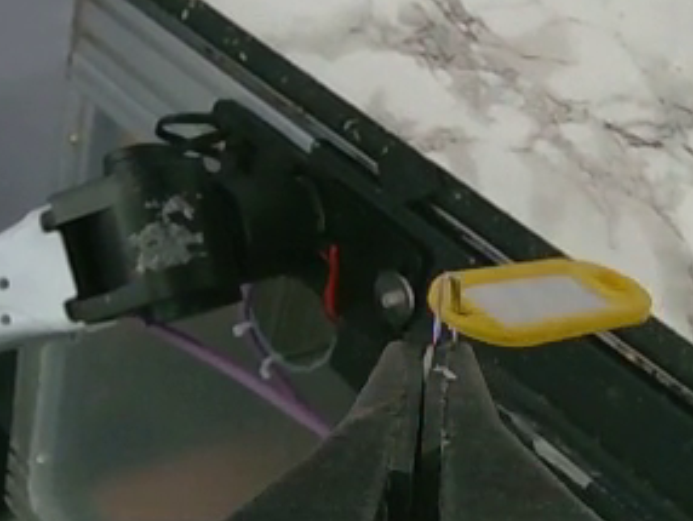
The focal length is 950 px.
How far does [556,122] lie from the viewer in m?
0.44

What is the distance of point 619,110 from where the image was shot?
41.0 cm

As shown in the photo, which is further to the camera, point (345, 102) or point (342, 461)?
point (345, 102)

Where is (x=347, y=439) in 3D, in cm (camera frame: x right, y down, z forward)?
(0.0, 1.9, 10.5)

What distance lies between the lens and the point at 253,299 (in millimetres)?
645

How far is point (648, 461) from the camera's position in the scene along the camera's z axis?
17.12 inches

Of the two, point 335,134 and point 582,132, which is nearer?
point 582,132

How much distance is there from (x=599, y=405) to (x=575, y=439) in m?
0.03

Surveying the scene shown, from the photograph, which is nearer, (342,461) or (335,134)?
(342,461)

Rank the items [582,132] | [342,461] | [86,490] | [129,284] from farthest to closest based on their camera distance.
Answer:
[86,490]
[129,284]
[582,132]
[342,461]

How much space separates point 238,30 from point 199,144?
0.255 feet

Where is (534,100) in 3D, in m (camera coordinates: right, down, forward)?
(0.089, -0.076, 0.444)

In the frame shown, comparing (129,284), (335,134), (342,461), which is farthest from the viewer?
(335,134)

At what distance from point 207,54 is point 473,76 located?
237 millimetres

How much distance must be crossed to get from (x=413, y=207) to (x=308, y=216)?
6.4 centimetres

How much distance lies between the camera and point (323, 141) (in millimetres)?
572

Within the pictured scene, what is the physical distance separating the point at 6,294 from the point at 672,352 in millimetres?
315

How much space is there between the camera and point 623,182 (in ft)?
1.36

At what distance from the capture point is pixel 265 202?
1.764 feet

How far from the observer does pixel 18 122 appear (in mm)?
777

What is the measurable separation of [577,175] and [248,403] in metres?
0.33

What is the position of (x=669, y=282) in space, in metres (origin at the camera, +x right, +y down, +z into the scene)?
(0.143, 0.010, 0.407)

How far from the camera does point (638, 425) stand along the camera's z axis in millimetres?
436
